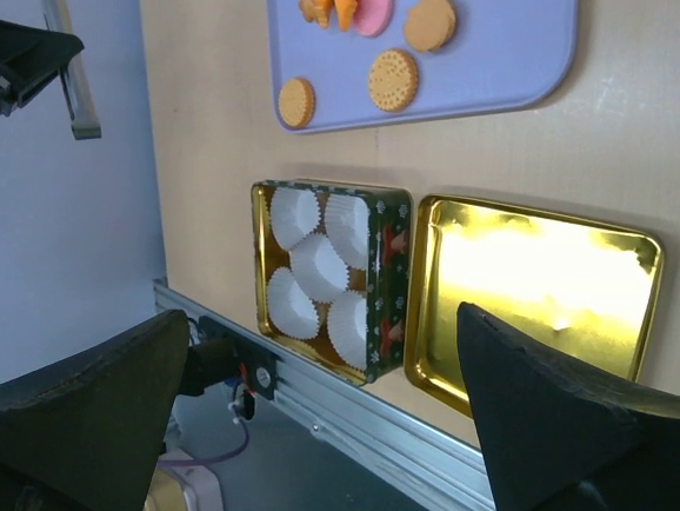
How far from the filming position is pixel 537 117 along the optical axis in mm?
310

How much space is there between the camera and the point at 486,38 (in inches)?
12.71

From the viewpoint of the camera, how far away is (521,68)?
1.012 feet

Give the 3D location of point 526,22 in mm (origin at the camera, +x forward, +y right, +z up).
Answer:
(302, 122, 152)

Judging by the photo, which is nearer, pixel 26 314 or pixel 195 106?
pixel 195 106

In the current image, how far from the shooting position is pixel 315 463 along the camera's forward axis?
57.8 centimetres

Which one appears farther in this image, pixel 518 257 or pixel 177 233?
pixel 177 233

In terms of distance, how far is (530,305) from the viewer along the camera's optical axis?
335 mm

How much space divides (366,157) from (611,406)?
0.378m

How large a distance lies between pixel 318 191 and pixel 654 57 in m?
0.251

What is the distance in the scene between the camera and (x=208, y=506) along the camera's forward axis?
0.793 metres

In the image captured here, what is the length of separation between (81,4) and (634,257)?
0.826 metres

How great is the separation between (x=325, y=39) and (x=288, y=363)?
1.228ft

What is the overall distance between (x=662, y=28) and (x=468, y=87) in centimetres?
11.9

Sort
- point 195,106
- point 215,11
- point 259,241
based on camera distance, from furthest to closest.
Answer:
point 195,106 → point 215,11 → point 259,241

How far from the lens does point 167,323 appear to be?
5.11 inches

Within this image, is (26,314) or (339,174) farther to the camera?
(26,314)

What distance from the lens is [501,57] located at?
31.7cm

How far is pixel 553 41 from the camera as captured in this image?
0.292 metres

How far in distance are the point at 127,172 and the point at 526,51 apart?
2.320ft

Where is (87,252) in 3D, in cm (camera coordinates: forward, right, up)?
(79.0, -43.3, 0.5)

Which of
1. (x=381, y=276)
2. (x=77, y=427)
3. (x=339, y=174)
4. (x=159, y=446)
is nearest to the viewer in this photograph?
(x=77, y=427)

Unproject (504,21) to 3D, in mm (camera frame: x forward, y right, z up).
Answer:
(312, 111, 158)
